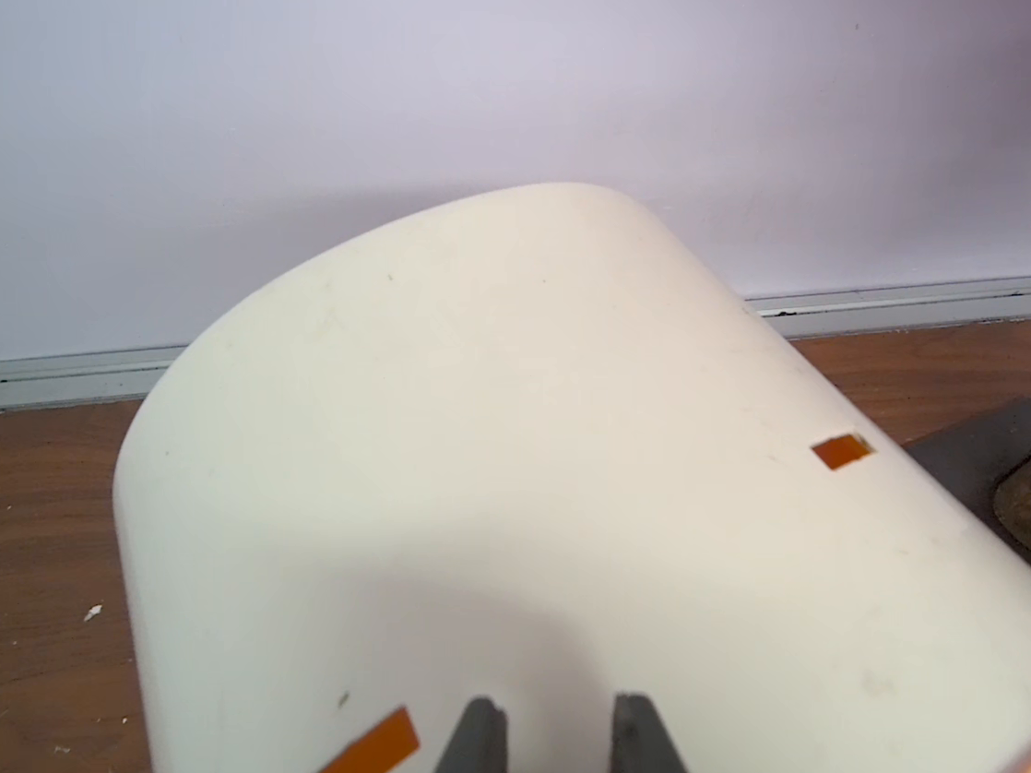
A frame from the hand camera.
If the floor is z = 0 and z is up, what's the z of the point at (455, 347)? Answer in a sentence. Its height is 0.234 meters.
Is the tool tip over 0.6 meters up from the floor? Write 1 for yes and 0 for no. 0
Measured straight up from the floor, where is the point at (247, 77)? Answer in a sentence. It's 0.187 meters up.
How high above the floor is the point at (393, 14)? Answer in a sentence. It's 0.213 meters up.
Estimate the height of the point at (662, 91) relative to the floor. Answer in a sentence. It's 0.170 meters up.
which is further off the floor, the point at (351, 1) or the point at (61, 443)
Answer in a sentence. The point at (351, 1) is higher.
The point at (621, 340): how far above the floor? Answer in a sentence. Its height is 0.235 meters.
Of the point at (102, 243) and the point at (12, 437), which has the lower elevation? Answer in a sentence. The point at (12, 437) is lower.
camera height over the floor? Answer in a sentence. The camera is at 0.362 meters.
